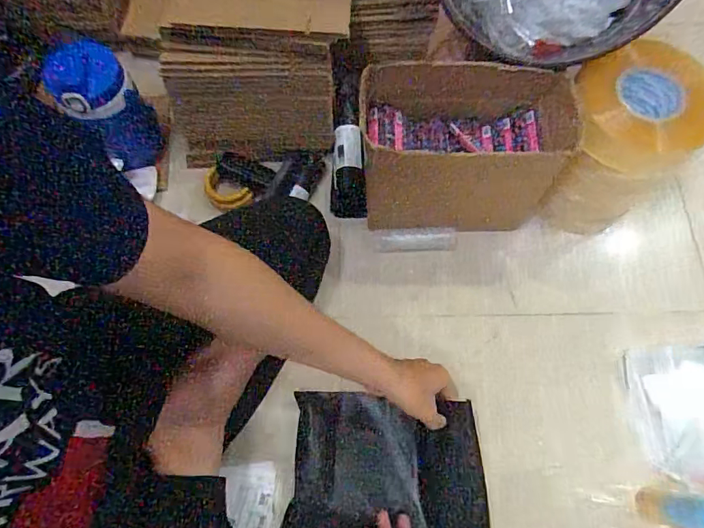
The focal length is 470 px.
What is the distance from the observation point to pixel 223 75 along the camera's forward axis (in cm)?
70.2

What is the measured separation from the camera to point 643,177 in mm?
650

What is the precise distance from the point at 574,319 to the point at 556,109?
31.8 cm

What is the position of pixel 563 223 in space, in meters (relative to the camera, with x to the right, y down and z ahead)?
(0.346, -0.067, 0.772)

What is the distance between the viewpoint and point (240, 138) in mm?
766

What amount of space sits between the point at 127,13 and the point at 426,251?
0.741m

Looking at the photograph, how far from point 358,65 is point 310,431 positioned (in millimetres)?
518

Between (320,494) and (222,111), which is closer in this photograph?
(320,494)

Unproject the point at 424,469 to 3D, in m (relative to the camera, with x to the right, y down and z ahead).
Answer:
(0.099, 0.281, 0.641)

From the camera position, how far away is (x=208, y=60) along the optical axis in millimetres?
689

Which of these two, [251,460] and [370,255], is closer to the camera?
[251,460]

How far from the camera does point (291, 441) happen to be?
2.182 ft

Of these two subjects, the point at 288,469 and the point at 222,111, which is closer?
the point at 288,469

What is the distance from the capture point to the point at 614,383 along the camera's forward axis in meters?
0.703

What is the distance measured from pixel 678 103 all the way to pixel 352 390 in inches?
23.42

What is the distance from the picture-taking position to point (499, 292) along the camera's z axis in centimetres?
74.4

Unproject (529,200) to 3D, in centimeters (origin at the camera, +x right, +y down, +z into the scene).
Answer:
(27.0, -9.6, 71.7)

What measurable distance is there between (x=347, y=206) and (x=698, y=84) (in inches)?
19.91

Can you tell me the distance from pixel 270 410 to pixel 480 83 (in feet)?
1.796

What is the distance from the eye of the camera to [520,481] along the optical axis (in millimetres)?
681

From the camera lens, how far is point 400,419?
0.657 meters
